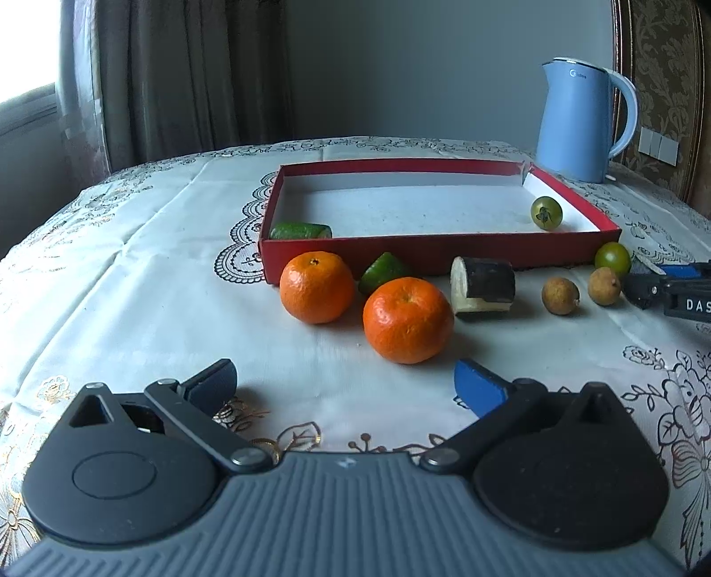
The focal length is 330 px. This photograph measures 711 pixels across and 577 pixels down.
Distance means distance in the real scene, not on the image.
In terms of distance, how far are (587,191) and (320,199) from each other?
420 mm

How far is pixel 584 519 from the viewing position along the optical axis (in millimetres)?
34

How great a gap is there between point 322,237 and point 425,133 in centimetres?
112.8

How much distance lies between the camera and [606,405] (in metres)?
0.07

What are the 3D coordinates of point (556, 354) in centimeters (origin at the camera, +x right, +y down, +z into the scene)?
(12.0, 4.1, 15.9)

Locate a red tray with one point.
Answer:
[427,255]

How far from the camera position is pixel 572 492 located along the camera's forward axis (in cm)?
4.1

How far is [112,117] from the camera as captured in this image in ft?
1.78

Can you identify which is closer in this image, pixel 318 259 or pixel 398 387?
pixel 398 387

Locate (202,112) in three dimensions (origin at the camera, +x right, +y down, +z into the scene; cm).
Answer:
(-41.2, -48.3, 79.3)

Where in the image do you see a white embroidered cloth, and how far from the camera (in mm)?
(133,266), 245 mm

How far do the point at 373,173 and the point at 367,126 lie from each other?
3.148 ft

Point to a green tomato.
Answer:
[547,212]

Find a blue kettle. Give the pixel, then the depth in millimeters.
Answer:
(578,120), 425 millimeters

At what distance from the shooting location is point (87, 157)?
22.15 inches

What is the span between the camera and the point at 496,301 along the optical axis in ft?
0.58

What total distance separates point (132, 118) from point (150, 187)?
36.2 centimetres

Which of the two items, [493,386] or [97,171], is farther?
[97,171]

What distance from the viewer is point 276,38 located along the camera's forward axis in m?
1.03

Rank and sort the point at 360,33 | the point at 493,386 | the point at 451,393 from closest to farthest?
the point at 493,386 < the point at 451,393 < the point at 360,33

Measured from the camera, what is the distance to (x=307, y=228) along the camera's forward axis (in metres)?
0.21
